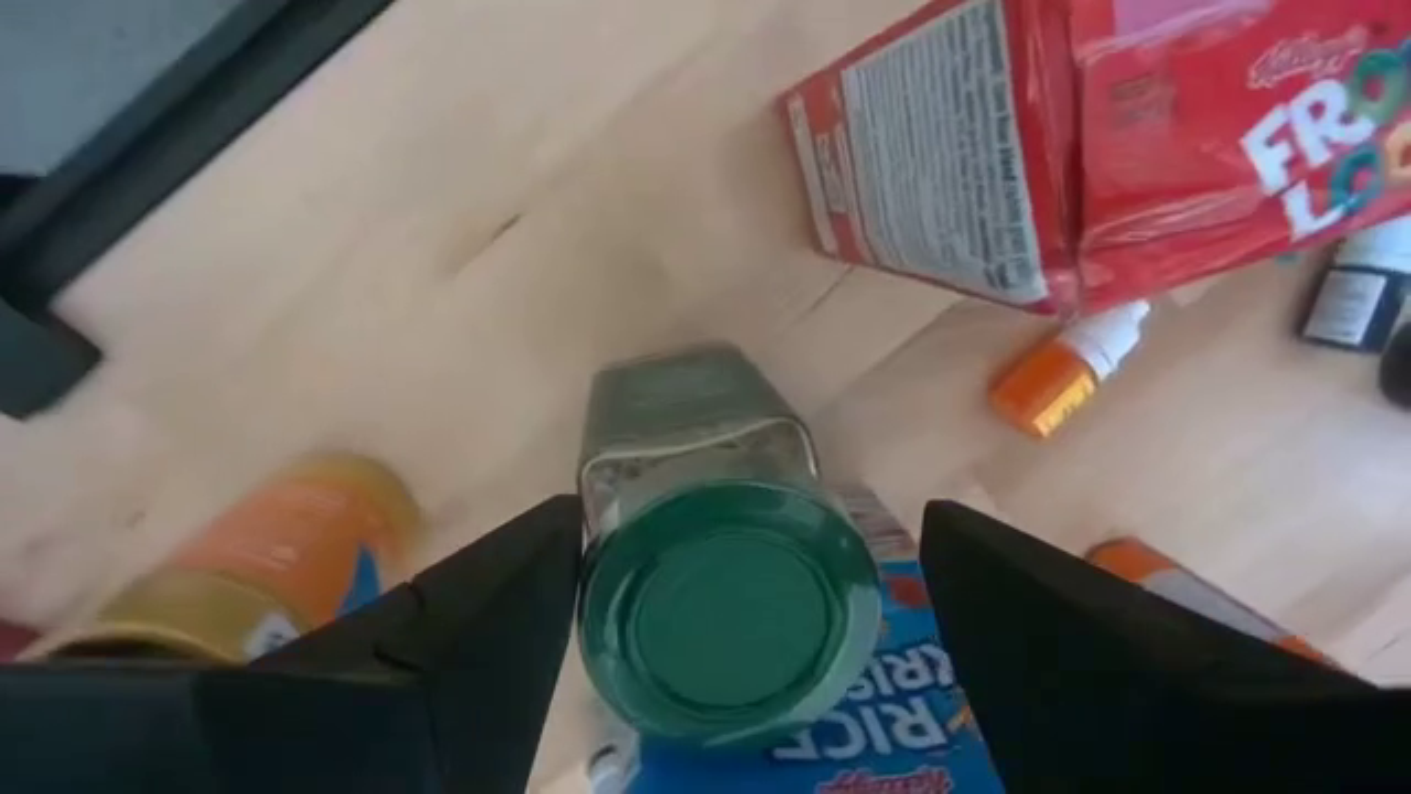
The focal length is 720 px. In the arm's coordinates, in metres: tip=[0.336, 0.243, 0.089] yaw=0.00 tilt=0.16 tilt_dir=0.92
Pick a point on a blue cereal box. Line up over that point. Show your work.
Blue cereal box: at (916, 706)
Spot straight below the gripper: (769, 522)
Offset right in the picture ≈ 0.029 m
Offset up in the picture ≈ -0.038 m
Picture right, in the arm's axes = (cos(yaw), sin(yaw)) = (cos(0.00), sin(0.00)) = (1.000, 0.000)
Picture up, in the arm's axes = (-sin(yaw), cos(yaw)) = (0.000, 1.000)
Move = offset right × picture right + offset up × picture up = 0.029 × (1.000, 0.000) + (-0.038) × (0.000, 1.000) = (0.029, -0.038) m
Target = tip + move = (0.336, 0.243) + (0.029, -0.038) = (0.365, 0.205) m
Distance to move = √(0.029² + (-0.038)²) = 0.048 m
Lined up before the move (within 0.02 m)? 0.048 ≥ 0.02, so no
